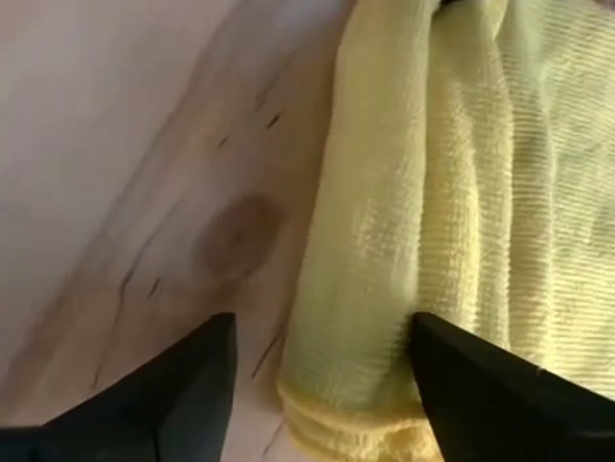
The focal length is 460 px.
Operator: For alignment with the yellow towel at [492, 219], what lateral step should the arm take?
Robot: right by 4.5 centimetres
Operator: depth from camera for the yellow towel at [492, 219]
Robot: approximately 11.9 centimetres
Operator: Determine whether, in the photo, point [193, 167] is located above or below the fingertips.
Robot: above
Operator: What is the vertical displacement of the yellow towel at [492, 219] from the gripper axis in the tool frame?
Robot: up by 2.2 centimetres
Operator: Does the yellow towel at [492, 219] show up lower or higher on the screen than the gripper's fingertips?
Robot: higher
